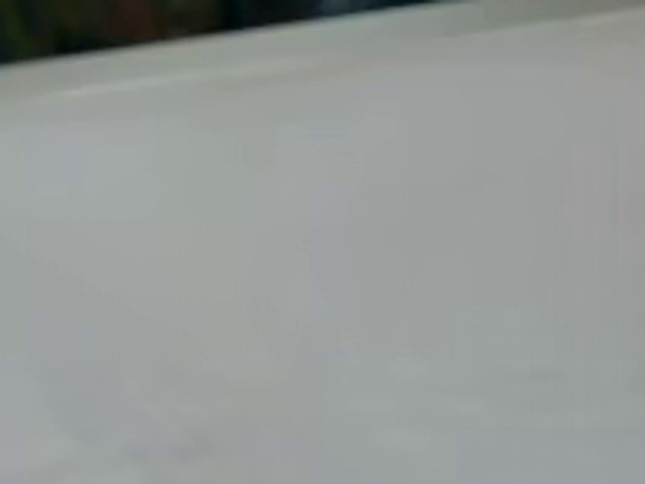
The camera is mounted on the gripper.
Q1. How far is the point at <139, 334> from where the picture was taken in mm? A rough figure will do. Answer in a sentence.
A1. The point at <139, 334> sits 660 millimetres from the camera.

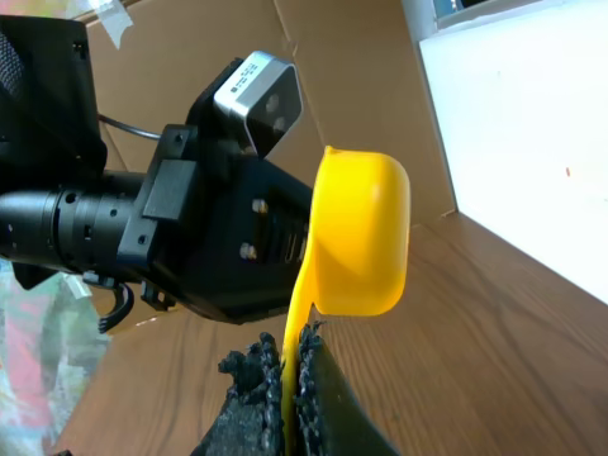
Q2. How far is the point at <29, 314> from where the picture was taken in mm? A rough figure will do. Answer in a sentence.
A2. The point at <29, 314> sits 884 millimetres from the camera.

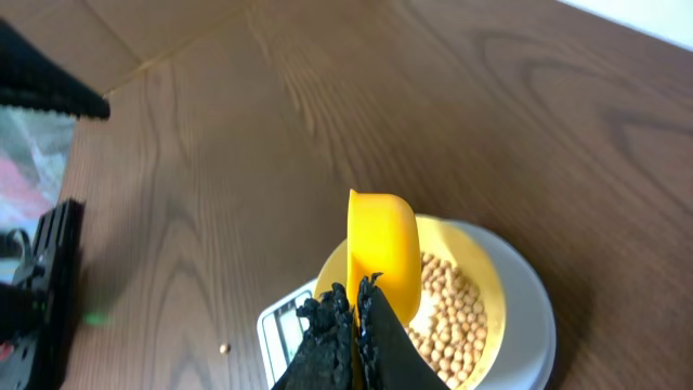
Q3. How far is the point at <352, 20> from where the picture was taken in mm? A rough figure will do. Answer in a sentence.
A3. The point at <352, 20> sits 586 millimetres from the camera.

